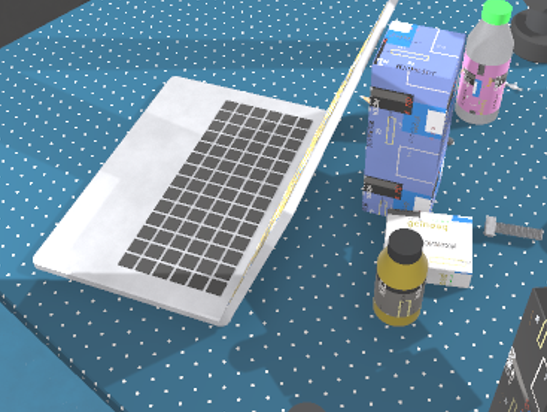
farther of the bottle at x=486, y=64 and pixel x=386, y=250: the bottle at x=486, y=64
distance from camera to the box at x=438, y=244: 28.8 inches
larger camera distance pixel x=400, y=148 or pixel x=200, y=178: pixel x=200, y=178
closer to viewer pixel x=188, y=160 vs pixel x=440, y=23: pixel x=188, y=160
